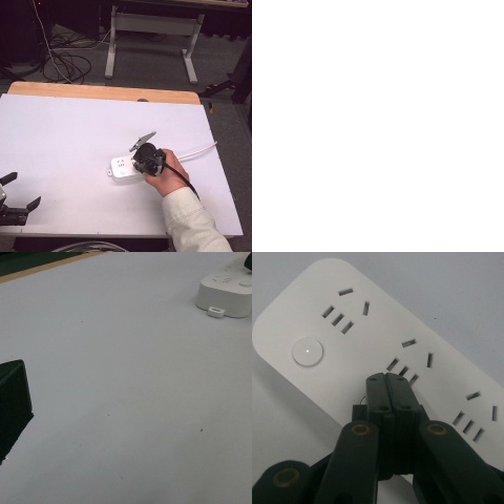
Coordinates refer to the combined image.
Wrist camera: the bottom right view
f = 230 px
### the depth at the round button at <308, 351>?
109 millimeters

